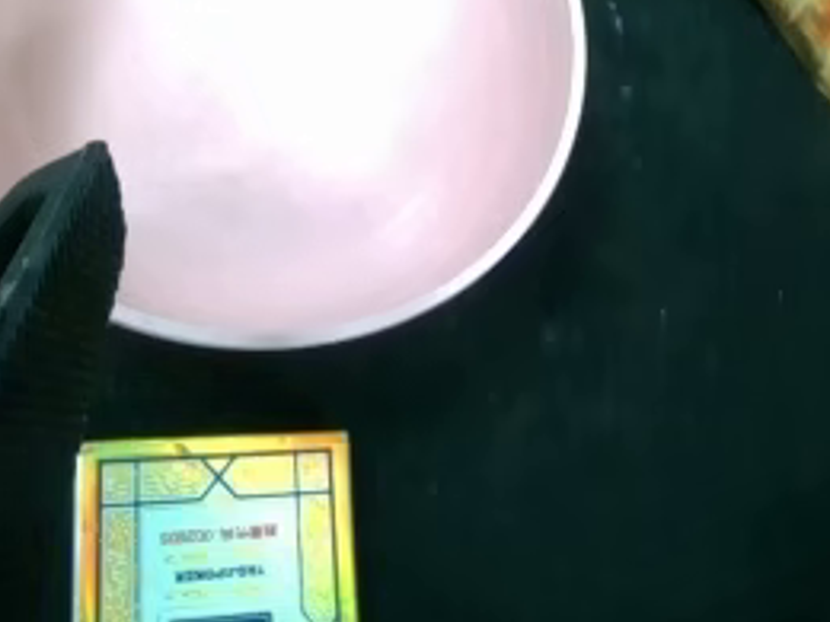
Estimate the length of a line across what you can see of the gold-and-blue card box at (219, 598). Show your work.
True size ≈ 5.8 cm
Endpoints: (78, 601), (352, 596)
Size in pixels = √((352 - 78)² + (601 - 596)²) = 274 px
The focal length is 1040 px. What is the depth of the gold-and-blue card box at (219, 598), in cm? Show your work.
Depth = focal length · true size / size in pixels = 1040 · 5.8 / 274 = 22.0 cm
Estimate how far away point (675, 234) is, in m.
0.31
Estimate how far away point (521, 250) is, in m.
0.29
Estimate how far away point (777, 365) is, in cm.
30.1
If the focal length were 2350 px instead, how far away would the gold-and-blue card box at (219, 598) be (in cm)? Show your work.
Depth = focal length · true size / size in pixels = 2350 · 5.8 / 274 = 49.7 cm
